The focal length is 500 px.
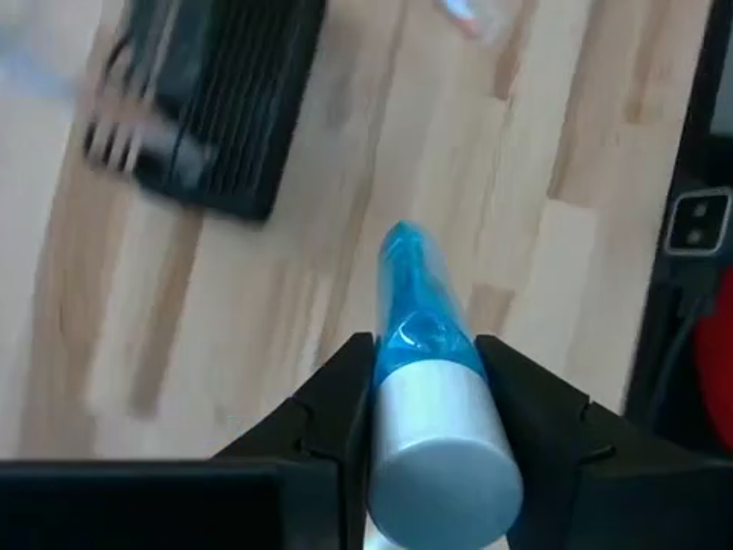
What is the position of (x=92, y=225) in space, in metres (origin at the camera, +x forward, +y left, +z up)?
(0.302, 0.166, 0.030)

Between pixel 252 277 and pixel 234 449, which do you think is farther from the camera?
pixel 252 277

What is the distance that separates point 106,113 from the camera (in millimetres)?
223

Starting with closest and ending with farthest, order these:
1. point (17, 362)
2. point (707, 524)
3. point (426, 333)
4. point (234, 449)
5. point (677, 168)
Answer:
point (707, 524) → point (234, 449) → point (426, 333) → point (17, 362) → point (677, 168)

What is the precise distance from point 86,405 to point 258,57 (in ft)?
0.775

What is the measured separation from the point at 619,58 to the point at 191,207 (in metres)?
0.316

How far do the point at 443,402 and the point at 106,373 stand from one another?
29.1 centimetres

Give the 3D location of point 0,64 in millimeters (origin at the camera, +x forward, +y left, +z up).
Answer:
(293, 215, 123)

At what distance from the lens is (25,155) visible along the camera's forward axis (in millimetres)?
295

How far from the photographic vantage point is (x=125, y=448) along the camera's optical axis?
305 millimetres

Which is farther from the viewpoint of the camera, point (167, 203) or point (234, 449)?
point (167, 203)

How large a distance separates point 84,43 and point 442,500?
13.41 inches

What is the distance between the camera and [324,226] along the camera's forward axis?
1.059 feet

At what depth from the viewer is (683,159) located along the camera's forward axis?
0.360 metres

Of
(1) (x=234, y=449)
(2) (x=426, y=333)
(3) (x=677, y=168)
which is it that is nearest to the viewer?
(1) (x=234, y=449)

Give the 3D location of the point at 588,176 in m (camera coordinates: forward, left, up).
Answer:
(0.350, -0.159, 0.071)

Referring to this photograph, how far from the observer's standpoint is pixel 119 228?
30.4cm

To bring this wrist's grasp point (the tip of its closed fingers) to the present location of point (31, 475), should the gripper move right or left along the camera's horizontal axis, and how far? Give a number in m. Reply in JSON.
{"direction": "left", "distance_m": 0.036}

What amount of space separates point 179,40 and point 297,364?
0.637 ft

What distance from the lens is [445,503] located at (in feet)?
0.218

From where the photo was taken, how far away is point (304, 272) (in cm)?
32.1

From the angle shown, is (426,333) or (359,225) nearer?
(426,333)

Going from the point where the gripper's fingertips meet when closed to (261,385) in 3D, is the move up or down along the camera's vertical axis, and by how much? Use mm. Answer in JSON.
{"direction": "down", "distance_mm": 51}

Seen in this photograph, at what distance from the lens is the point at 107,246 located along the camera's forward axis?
0.994ft

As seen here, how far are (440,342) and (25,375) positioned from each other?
306 millimetres

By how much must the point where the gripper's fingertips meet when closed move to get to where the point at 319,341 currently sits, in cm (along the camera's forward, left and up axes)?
(21.4, 4.3, -2.3)

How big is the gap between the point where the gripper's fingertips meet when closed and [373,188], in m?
0.231
